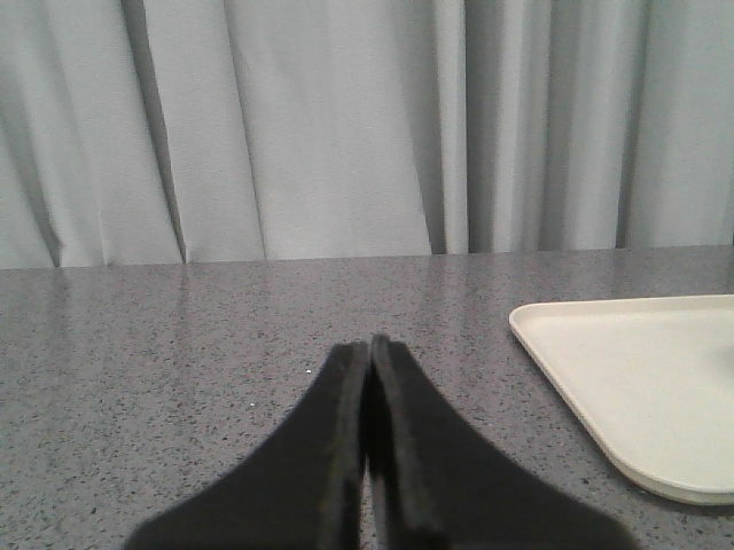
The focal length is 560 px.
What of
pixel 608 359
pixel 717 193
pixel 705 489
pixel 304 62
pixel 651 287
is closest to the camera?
pixel 705 489

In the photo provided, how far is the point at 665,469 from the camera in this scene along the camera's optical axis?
0.878 ft

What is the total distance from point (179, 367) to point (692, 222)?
22.96 inches

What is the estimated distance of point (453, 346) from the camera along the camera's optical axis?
40.7 centimetres

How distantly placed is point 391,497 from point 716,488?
8.80 inches

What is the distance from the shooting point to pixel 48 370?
1.276 ft

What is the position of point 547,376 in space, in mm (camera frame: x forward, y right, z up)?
(343, 109, -77)

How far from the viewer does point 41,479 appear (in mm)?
276

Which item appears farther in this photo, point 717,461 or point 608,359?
point 608,359

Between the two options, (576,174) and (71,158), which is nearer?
(71,158)

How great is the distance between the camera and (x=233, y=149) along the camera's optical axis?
0.604 meters

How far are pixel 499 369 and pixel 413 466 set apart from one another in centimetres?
31.4

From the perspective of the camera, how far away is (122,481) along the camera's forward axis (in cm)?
27.2

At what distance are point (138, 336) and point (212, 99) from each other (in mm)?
267

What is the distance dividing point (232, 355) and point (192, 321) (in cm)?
8.3

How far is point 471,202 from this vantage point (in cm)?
66.2

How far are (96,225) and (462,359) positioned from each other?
44.7 cm

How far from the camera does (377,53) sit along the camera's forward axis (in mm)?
588

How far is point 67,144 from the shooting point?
1.975 ft

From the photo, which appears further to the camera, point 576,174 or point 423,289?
point 576,174

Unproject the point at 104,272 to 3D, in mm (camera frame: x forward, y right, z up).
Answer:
(608, -282, -24)

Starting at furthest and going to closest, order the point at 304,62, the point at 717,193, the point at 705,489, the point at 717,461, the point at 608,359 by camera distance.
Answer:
the point at 717,193 > the point at 304,62 > the point at 608,359 > the point at 717,461 > the point at 705,489

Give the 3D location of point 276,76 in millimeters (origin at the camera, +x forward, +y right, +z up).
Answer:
(600, -97, 184)
